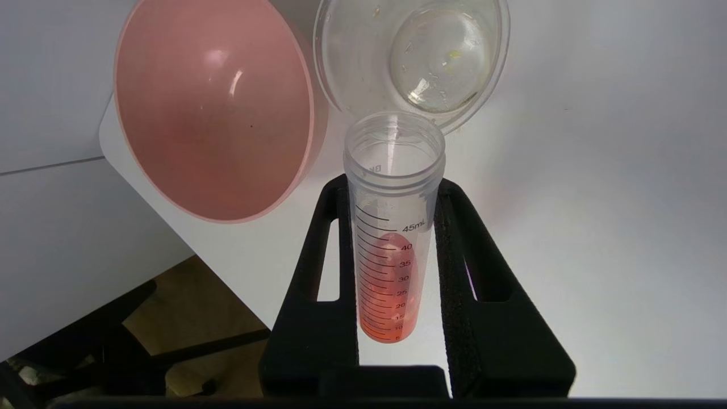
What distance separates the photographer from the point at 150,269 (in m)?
0.756

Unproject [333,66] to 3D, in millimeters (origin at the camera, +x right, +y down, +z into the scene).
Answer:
(-19, -101, 272)

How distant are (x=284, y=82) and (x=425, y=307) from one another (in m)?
0.210

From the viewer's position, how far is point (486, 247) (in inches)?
3.65

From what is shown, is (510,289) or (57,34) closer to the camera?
(510,289)

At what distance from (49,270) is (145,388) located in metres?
0.679

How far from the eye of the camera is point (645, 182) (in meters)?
0.224

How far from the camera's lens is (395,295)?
0.456 feet

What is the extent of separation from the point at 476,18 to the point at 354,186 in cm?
17.8

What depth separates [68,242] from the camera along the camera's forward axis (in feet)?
1.504

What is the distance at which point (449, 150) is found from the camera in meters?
0.260

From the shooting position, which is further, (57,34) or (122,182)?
(122,182)

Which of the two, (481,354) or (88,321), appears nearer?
(481,354)

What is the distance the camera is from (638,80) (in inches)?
8.33

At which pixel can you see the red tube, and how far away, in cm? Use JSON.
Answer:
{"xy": [389, 272], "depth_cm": 13.1}

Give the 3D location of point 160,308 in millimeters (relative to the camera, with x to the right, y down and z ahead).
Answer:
(-952, 510, 1737)

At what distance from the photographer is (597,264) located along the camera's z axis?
0.246 meters

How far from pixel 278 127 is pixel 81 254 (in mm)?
410
